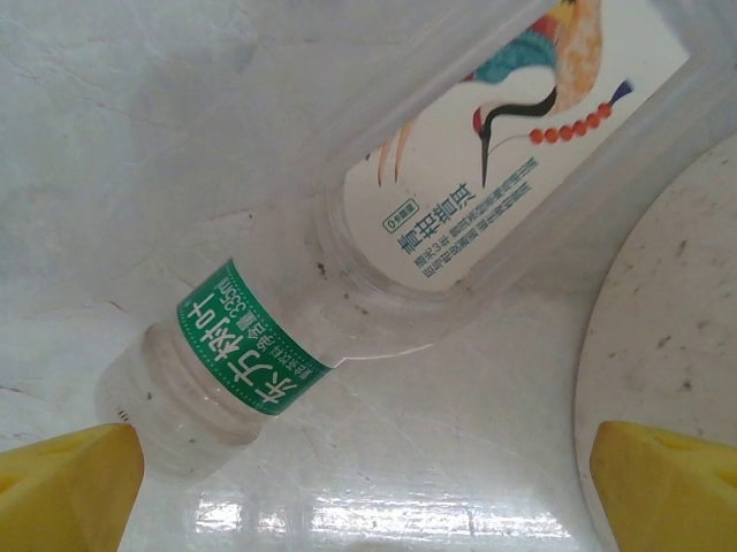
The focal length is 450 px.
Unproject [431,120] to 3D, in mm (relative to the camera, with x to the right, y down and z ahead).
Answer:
(14, -31, 90)

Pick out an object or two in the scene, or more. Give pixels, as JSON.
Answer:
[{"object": "green neck band", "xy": [248, 351]}]

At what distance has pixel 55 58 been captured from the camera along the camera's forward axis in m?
0.135

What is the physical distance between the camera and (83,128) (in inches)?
5.38

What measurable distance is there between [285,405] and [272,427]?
36mm

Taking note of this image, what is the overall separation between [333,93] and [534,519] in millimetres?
162

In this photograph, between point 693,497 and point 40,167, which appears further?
point 40,167

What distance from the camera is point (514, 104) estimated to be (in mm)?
91

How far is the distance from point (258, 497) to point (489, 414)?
83 mm

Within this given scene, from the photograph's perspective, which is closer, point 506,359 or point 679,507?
point 679,507

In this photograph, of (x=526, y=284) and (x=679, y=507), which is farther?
(x=526, y=284)

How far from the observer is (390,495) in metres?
0.154

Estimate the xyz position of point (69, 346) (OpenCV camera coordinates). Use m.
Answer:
(-0.092, 0.022, 0.140)

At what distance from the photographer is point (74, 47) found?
0.443 feet

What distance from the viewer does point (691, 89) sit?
153 mm

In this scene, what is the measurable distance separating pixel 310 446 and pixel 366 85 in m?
0.119

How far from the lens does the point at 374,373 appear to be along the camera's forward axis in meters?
0.150

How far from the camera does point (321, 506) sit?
0.497ft
